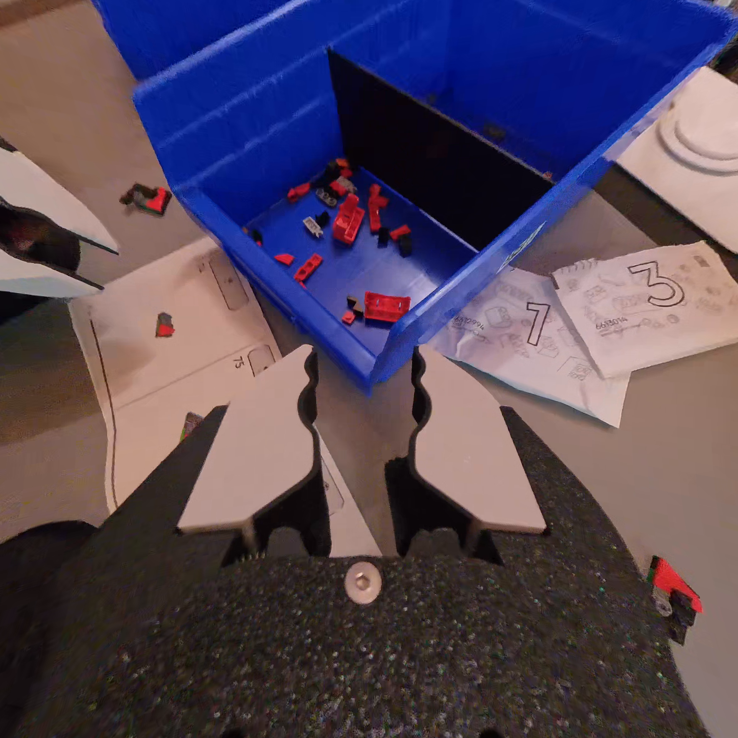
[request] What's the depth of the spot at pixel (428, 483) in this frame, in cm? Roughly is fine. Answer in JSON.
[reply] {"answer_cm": 7}
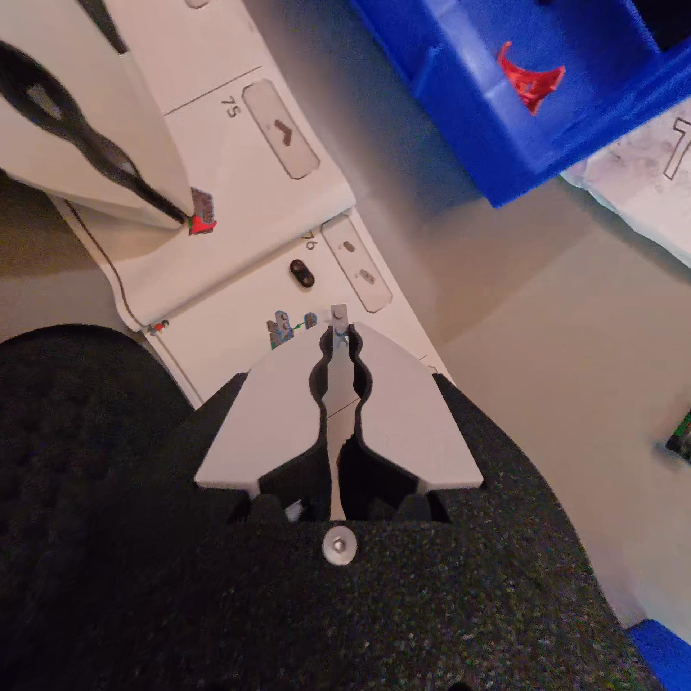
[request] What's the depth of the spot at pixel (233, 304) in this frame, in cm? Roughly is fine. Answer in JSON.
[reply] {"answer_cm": 15}
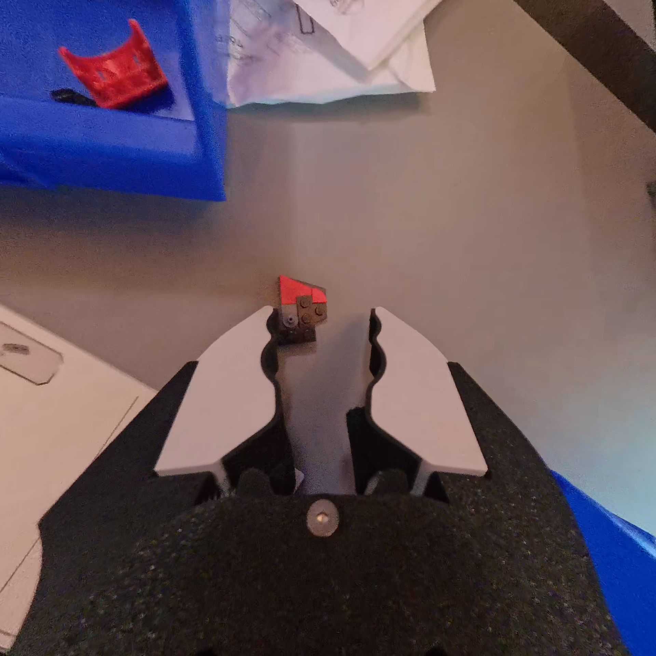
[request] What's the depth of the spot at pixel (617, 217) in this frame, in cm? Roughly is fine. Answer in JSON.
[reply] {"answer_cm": 19}
